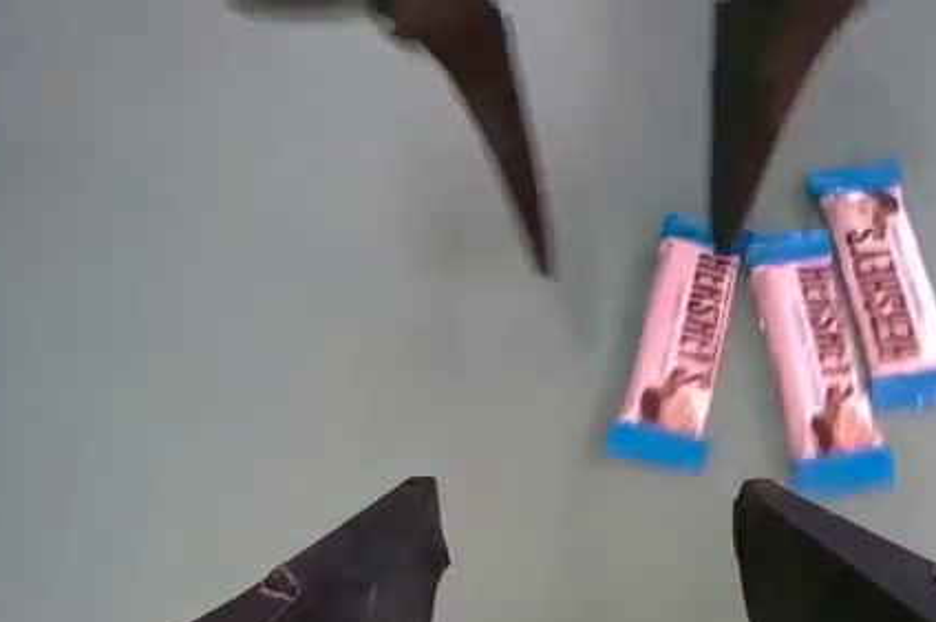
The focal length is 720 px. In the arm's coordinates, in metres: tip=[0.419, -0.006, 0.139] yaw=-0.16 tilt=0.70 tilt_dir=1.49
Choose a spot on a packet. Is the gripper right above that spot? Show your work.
Packet: pixel (917, 373)
Going straight down, the gripper lands at: (594, 594)
Gap right in the picture ~ 0.117 m
Gap up in the picture ~ 0.077 m
Picture right, in the arm's axes = (cos(yaw), sin(yaw)) = (cos(-0.16), sin(-0.16)) = (0.987, -0.159)
Picture up, in the arm's axes = (-sin(yaw), cos(yaw)) = (0.159, 0.987)
Move = gap right * picture right + gap up * picture up = 0.117 * (0.987, -0.159) + 0.077 * (0.159, 0.987) = (0.128, 0.057) m
New position = tip + move = (0.419, -0.006) + (0.128, 0.057) = (0.547, 0.051) m
Distance to move = sqrt(0.128**2 + 0.057**2) = 0.140 m
Lined up (within 0.02 m)? 0.140 >= 0.02, so no
